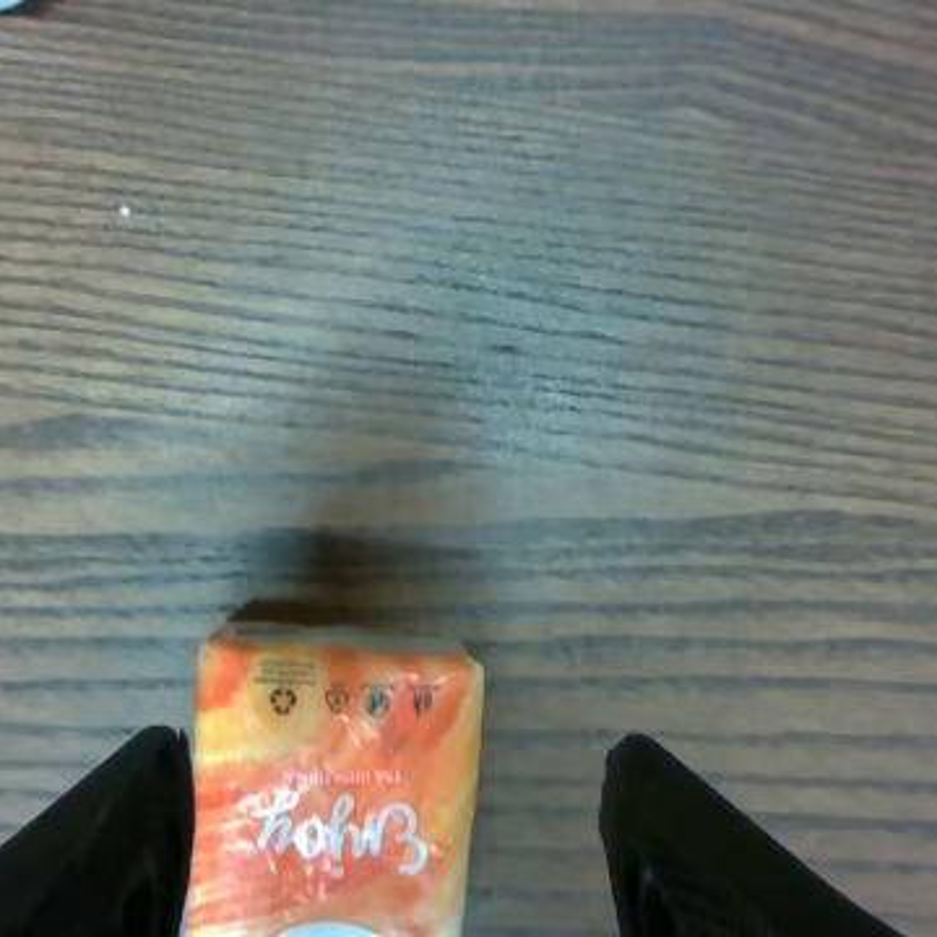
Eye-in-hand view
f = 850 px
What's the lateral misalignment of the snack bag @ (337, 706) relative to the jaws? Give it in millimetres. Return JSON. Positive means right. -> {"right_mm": -13}
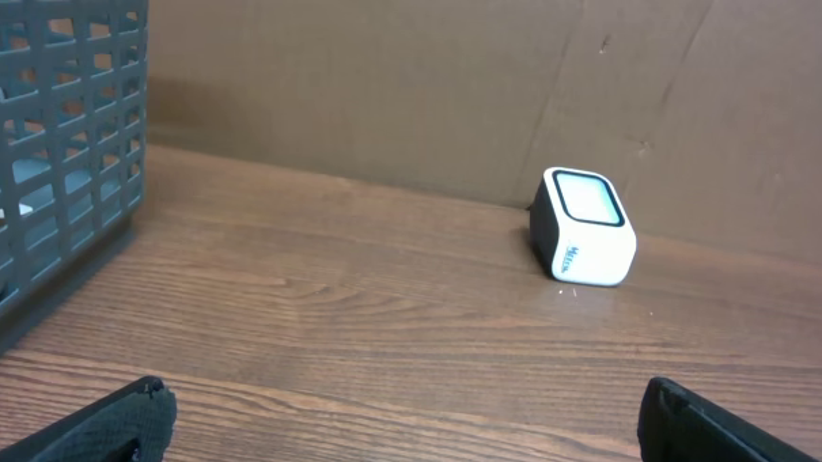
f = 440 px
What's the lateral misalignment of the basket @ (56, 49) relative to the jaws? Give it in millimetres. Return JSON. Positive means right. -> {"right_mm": -203}
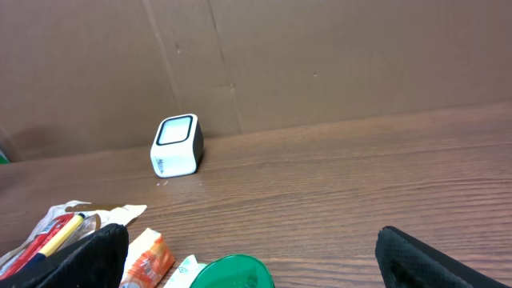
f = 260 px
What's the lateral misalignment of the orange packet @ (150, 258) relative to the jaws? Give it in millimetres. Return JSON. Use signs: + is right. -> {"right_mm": -116}
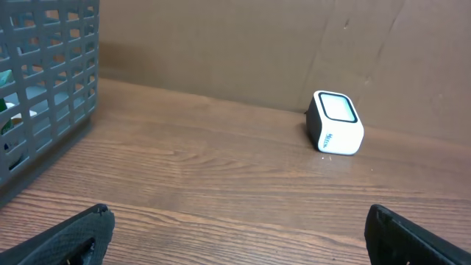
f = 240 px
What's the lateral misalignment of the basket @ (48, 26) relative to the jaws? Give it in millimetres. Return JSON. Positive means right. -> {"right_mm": -202}
